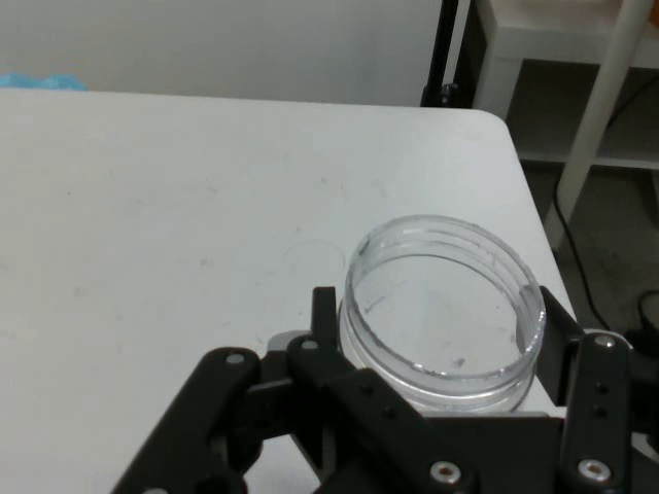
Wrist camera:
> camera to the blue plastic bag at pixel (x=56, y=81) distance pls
Roughly 73.5 centimeters.
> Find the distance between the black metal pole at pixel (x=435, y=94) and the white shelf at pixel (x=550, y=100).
Estimated: 59.1 centimeters.
